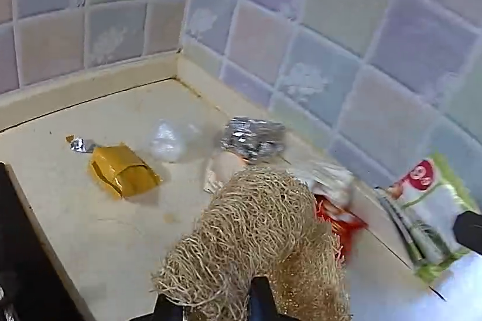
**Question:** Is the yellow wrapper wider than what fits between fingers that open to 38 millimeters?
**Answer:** yes

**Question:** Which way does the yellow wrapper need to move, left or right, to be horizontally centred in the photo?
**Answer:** right

